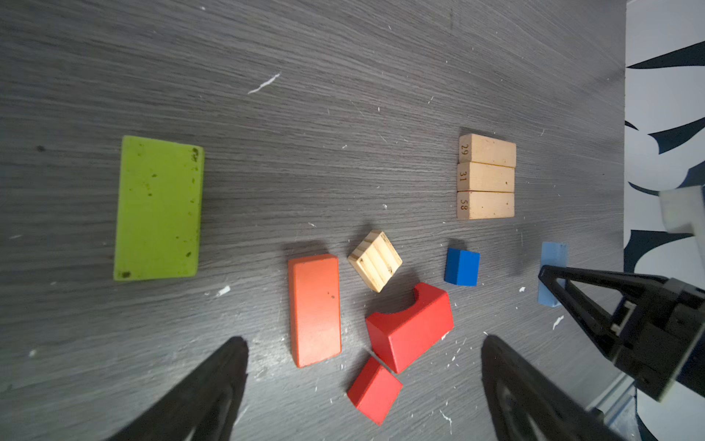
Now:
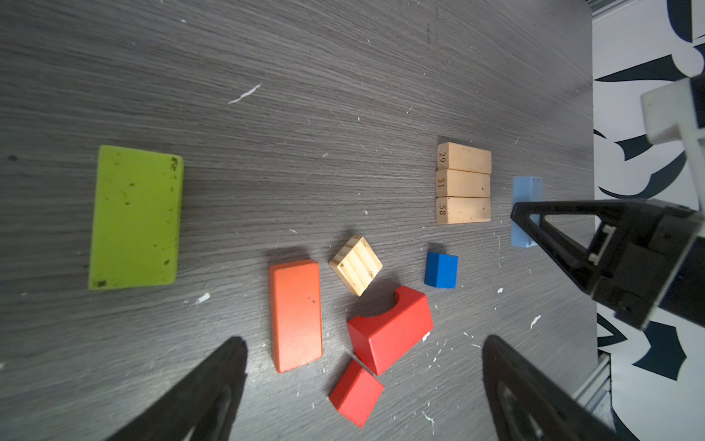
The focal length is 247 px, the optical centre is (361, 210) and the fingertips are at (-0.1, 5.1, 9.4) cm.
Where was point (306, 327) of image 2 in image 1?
[325, 322]
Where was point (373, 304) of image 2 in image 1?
[392, 301]
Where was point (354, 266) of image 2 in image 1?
[374, 261]
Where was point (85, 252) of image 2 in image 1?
[110, 243]
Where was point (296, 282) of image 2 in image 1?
[315, 276]
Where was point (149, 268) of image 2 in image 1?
[171, 260]
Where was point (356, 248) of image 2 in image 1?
[375, 243]
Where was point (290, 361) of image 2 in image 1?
[309, 356]
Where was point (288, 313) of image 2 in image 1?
[307, 308]
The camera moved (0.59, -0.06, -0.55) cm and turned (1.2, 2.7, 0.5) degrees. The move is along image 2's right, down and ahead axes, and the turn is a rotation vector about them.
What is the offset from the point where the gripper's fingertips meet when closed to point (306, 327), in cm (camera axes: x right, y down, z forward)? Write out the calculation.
Match in image 1: (325, 322)
Lens distortion: small
Without the rotation = (325, 322) rotated by (-1.2, -2.7, -0.5) degrees = (314, 330)
Disparity in x = 314 − 306 = 8 px, too small to triangulate
Estimated depth ≈ 15.7 cm
Right of the camera ≈ -3.5 cm
Down from the camera ≈ 7.0 cm
Offset = (right, down, depth) − fingertips = (-3.5, 7.0, 15.7) − (-0.1, 5.1, 9.4) = (-3.4, 1.9, 6.3) cm
Between the fingers? no
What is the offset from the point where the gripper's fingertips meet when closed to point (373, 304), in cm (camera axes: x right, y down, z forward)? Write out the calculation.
Match in image 1: (392, 301)
Lens distortion: small
Without the rotation = (392, 301) rotated by (-1.2, -2.7, -0.5) degrees = (381, 306)
Disparity in x = 381 − 373 = 8 px, too small to triangulate
Estimated depth ≈ 20.5 cm
Right of the camera ≈ 1.0 cm
Down from the camera ≈ 7.3 cm
Offset = (right, down, depth) − fingertips = (1.0, 7.3, 20.5) − (-0.1, 5.1, 9.4) = (1.1, 2.2, 11.1) cm
Between the fingers? no
